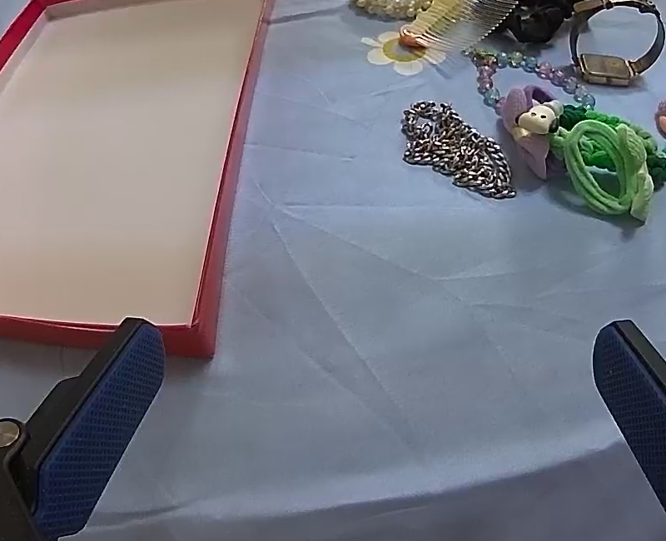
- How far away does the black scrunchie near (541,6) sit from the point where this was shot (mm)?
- 279 mm
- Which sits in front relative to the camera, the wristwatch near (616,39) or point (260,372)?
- Point (260,372)
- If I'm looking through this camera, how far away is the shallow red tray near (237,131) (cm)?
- 24.9 cm
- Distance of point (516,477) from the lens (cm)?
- 17.0 cm
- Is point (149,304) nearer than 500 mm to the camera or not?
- Yes
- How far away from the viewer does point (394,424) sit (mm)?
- 186 mm
